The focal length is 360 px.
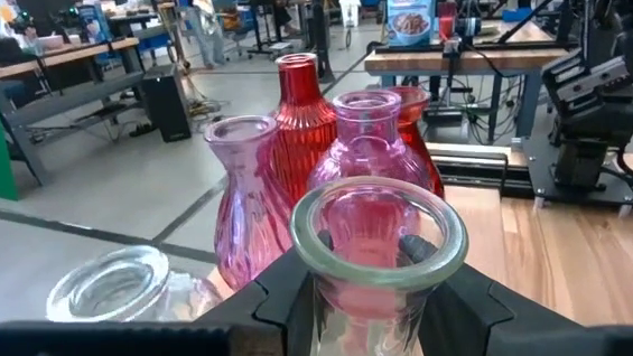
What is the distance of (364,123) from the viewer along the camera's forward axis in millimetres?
152

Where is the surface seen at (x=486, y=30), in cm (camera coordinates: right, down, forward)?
(84.6, -73.2, 177.2)

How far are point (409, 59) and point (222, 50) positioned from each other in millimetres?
5073

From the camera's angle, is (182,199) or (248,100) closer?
(182,199)

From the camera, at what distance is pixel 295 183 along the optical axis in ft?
0.87

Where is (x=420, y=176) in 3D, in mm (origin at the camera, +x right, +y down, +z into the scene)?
(48, -1, 165)

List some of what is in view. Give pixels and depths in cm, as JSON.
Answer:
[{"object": "blue box", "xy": [409, 12], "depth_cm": 160.7}]

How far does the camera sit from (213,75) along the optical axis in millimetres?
5400

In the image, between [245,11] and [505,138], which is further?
[245,11]

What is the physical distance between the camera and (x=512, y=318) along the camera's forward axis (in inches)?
2.29

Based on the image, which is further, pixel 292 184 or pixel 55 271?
pixel 55 271

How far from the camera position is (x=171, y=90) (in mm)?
3356

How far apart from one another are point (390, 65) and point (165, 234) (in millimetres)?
1561

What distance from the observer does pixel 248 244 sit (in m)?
0.19

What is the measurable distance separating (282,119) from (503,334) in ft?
0.69

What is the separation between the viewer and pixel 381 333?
0.08 metres

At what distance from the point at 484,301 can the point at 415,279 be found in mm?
13

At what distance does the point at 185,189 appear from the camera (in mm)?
2608
